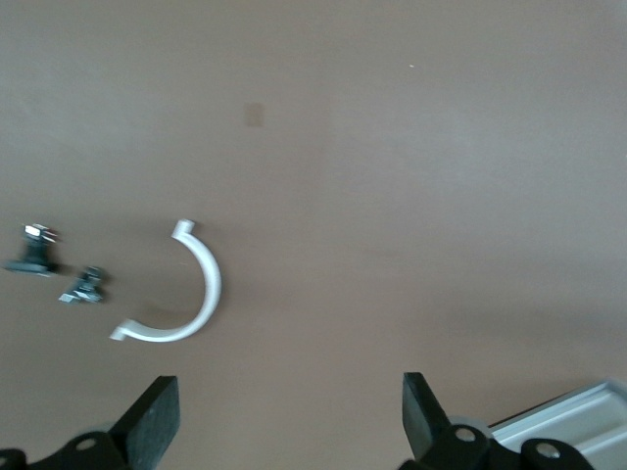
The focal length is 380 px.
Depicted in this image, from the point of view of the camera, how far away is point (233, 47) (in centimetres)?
47.9

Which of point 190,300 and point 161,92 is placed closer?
point 161,92

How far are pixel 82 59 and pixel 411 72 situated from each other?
1.378 feet

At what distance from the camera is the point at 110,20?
0.469 metres

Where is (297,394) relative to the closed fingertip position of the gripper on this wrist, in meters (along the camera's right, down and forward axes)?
(-0.018, 0.168, 0.397)

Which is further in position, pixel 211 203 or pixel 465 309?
pixel 465 309

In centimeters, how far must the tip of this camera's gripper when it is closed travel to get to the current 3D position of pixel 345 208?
37.2

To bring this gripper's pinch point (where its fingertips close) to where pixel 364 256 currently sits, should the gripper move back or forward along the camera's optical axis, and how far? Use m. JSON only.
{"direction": "forward", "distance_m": 0.366}

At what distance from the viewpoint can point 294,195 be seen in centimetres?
51.3

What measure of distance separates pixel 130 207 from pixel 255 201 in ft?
0.549

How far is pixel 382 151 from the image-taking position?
506mm

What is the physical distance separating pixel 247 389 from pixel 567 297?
488 millimetres

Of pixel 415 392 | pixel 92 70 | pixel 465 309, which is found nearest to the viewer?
pixel 415 392

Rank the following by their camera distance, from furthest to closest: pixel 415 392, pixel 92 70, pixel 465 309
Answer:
pixel 465 309 → pixel 92 70 → pixel 415 392

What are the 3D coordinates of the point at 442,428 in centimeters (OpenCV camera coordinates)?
(3.8, 5.6, 11.2)

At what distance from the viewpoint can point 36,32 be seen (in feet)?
1.539

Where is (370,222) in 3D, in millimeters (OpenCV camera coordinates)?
(74, -23, 522)

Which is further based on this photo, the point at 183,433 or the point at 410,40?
the point at 183,433

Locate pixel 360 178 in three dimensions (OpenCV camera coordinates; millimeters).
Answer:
(58, -82, 512)

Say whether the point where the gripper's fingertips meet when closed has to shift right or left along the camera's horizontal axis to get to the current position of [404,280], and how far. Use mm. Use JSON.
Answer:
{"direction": "right", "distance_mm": 134}

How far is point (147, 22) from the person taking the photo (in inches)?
18.53

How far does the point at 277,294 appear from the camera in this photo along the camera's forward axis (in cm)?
53.5

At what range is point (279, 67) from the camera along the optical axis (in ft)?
1.589

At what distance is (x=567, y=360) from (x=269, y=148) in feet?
1.762

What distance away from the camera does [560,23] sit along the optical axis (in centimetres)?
48.6

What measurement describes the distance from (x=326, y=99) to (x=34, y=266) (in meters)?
0.438

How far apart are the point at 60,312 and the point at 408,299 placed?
491 mm
